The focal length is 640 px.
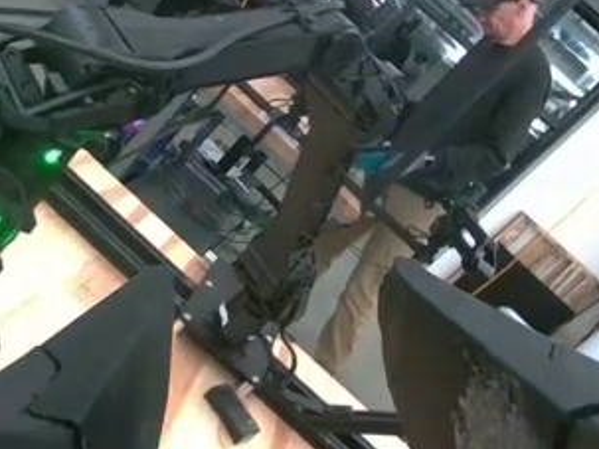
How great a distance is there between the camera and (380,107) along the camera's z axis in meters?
0.55

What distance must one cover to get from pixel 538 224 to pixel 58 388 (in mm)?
4905

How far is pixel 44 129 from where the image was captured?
0.35 meters

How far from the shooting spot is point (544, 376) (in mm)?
70

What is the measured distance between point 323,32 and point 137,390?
44.4 cm

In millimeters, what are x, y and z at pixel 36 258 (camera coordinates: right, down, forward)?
(-280, 36, 656)

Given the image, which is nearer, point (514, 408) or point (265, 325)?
point (514, 408)

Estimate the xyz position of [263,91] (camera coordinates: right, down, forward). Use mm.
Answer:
(-128, -457, 2186)

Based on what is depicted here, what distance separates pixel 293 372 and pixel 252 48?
1.632 ft

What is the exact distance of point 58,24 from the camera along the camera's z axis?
37.8cm

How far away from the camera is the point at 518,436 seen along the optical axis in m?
0.07

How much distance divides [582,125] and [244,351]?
13.952 ft

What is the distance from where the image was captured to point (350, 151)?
592mm

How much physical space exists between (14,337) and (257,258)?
11.00 inches

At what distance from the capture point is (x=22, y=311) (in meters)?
0.58

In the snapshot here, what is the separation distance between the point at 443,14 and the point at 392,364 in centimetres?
456.1

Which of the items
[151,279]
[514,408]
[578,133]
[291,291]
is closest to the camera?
[514,408]

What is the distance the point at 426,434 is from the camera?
9.1 cm

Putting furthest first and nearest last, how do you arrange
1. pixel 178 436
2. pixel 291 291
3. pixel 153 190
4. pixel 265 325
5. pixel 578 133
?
pixel 578 133, pixel 153 190, pixel 265 325, pixel 291 291, pixel 178 436

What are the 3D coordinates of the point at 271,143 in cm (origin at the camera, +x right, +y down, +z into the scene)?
(-9.2, -25.6, 200.8)

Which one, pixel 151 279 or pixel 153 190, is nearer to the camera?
pixel 151 279

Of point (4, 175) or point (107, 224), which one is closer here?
point (4, 175)

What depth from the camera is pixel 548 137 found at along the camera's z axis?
4.61 meters
